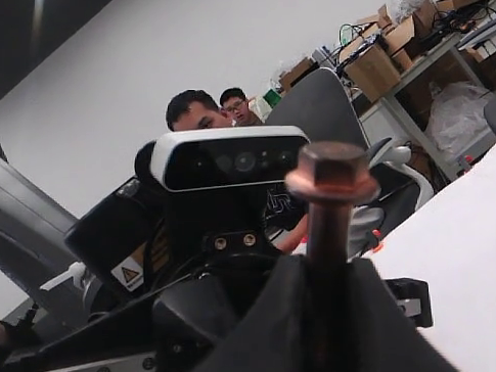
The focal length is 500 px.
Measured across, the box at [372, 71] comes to 0.16 meters.
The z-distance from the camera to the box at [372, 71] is 1.96 meters.
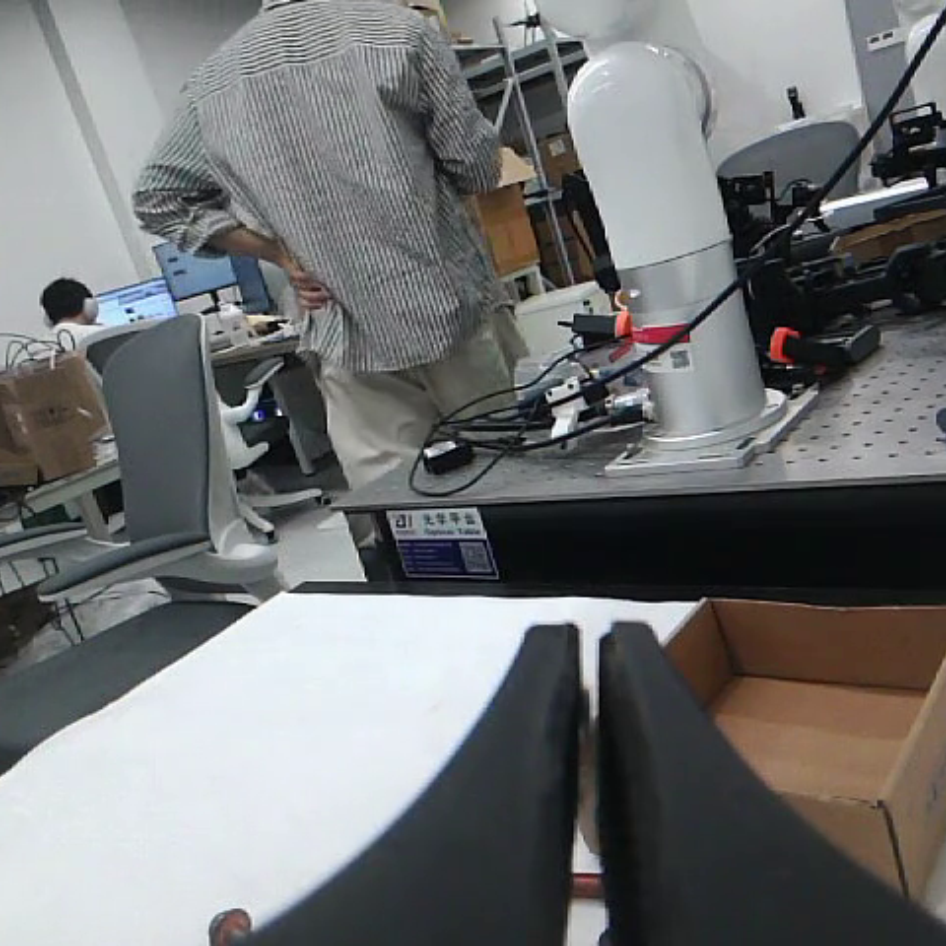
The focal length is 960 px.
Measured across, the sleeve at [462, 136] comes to 0.09 meters.
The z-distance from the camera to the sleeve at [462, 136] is 1.60 meters.
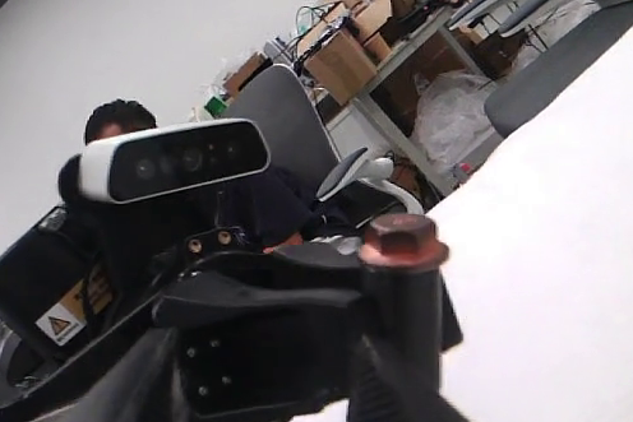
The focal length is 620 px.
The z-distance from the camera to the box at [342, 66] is 1.93 meters.
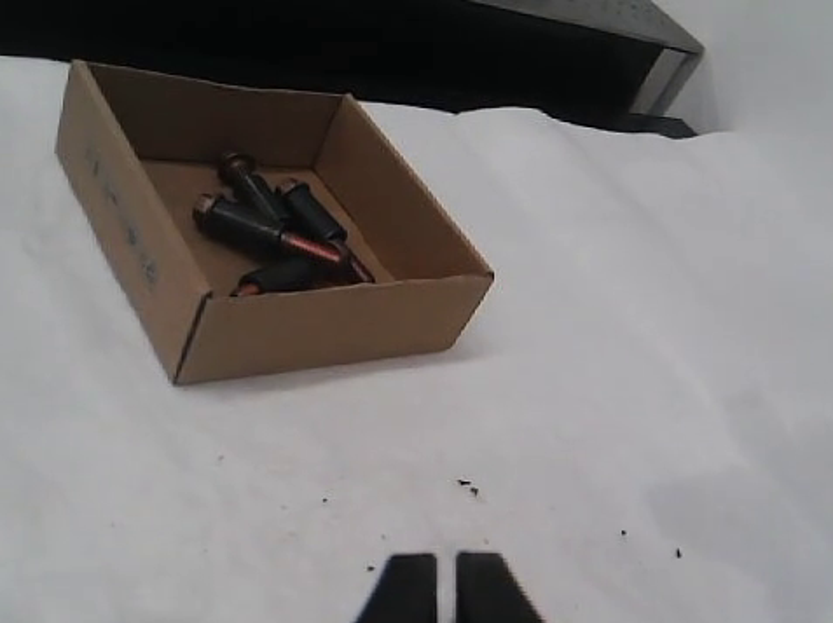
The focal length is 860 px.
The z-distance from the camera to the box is 0.42 meters.
